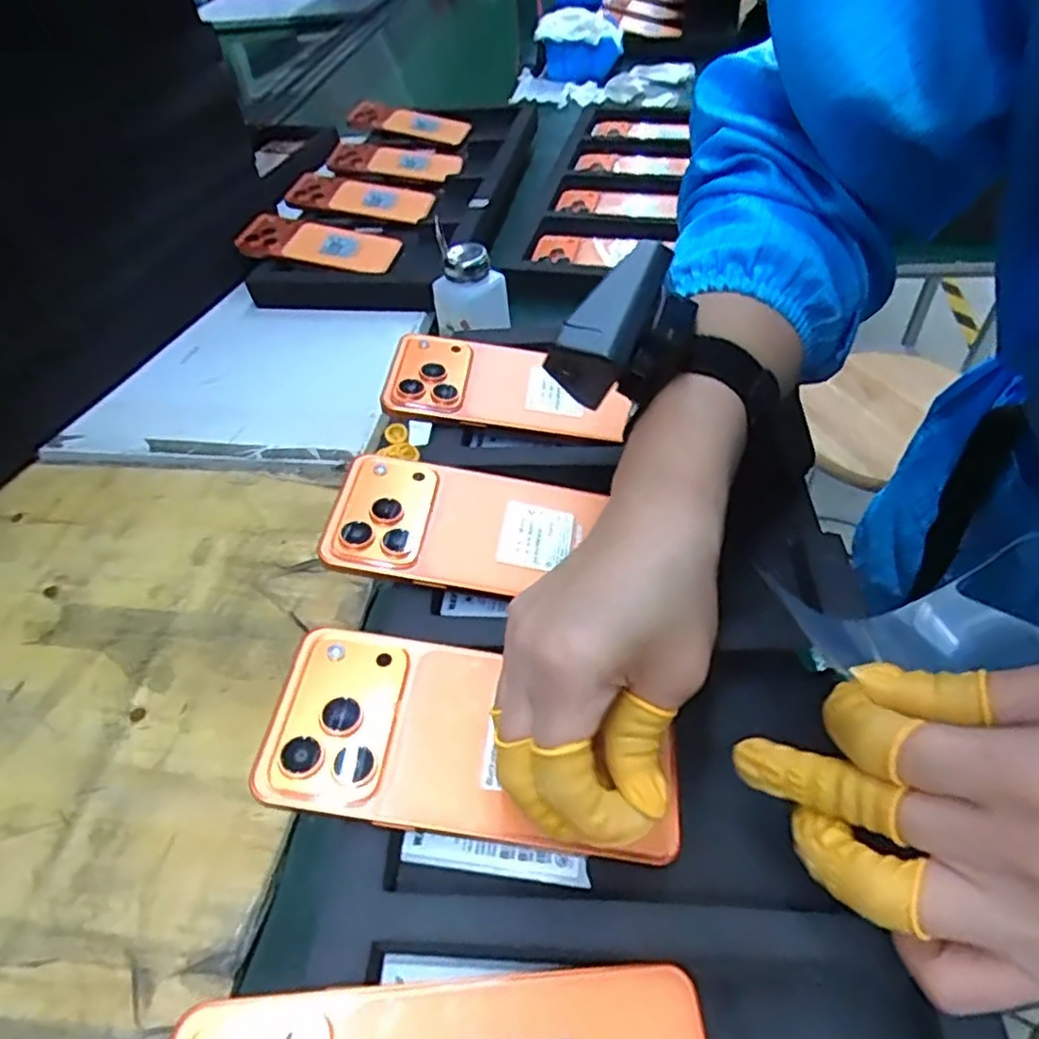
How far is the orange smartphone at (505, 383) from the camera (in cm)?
43.7
